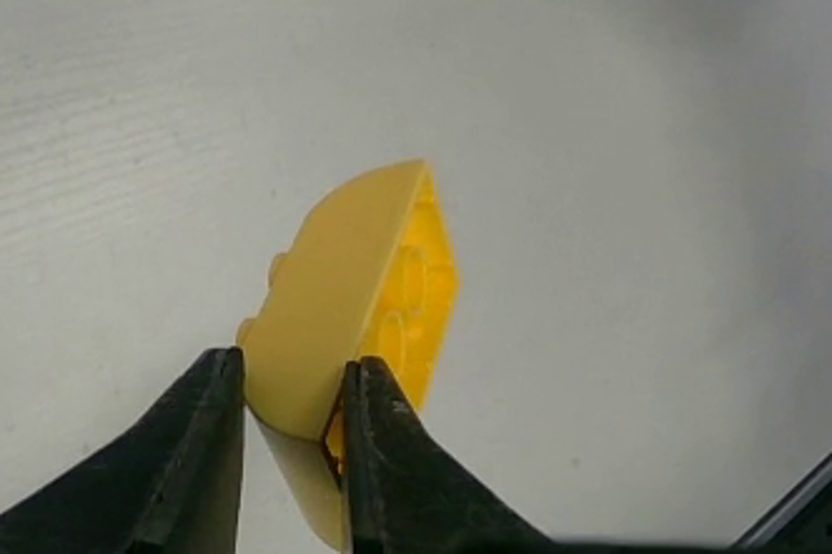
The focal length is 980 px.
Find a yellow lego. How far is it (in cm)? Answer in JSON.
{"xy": [369, 279], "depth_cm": 15.4}
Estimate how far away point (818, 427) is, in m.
0.569
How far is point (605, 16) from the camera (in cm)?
47.6
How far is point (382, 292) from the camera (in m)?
0.153
